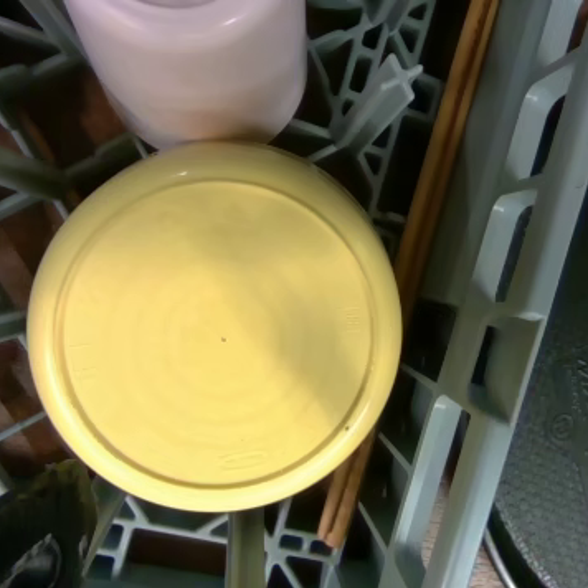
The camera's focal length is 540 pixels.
Does the extended centerline of the gripper come within 5 cm of the yellow bowl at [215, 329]? Yes or no?
=> yes
Depth to the yellow bowl, please. Answer in centimetres.
=> That's 13.8 cm.
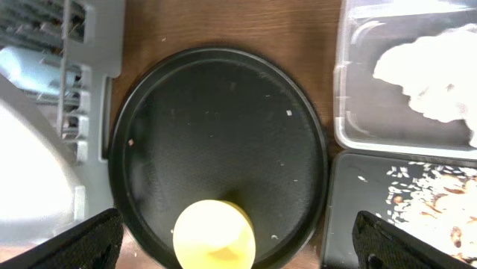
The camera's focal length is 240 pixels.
Depth to the yellow bowl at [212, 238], please. Answer in centimetres.
=> That's 37.7 cm.
